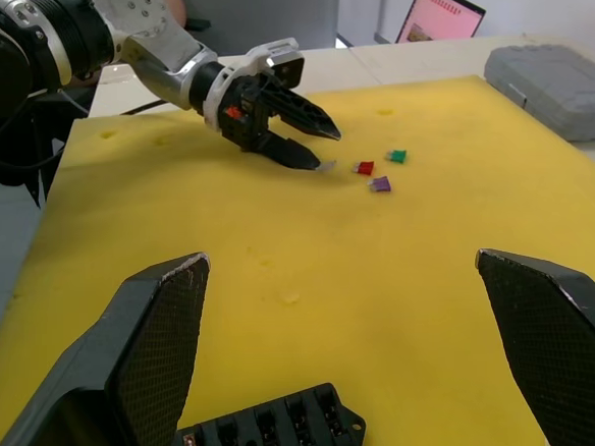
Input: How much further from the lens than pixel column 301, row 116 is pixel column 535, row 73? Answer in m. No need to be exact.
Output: 0.18 meters
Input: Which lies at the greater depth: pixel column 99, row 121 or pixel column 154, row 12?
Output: pixel column 99, row 121
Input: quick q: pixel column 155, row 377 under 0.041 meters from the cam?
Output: no
